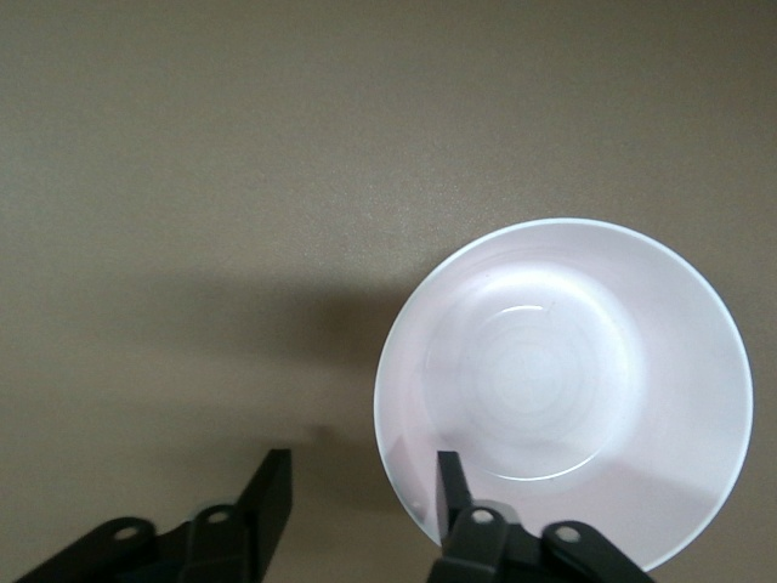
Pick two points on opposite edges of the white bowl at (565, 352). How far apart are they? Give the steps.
Actual size ≈ 12.4 cm
Edge pixels: (380, 362), (751, 412)
Size in pixels = √((751 − 380)² + (412 − 362)²) = 374 px
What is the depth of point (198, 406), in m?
0.191
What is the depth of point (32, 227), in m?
0.189
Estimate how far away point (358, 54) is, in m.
0.184
